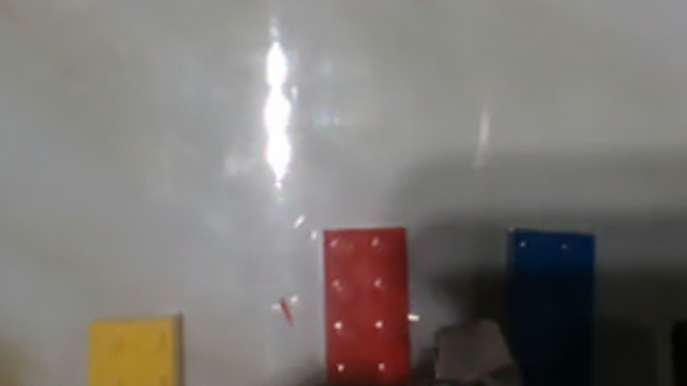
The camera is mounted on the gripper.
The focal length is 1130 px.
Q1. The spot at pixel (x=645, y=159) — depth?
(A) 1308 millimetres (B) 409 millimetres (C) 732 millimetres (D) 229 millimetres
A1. D

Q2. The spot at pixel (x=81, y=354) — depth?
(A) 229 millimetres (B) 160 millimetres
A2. A

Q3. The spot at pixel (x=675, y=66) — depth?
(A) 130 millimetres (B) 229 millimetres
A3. B

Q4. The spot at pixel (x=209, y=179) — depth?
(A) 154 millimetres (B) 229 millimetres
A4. B

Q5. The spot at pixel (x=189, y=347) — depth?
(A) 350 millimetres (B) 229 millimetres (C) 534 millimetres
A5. B

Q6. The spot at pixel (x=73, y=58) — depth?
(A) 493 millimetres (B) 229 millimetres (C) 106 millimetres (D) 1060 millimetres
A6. B

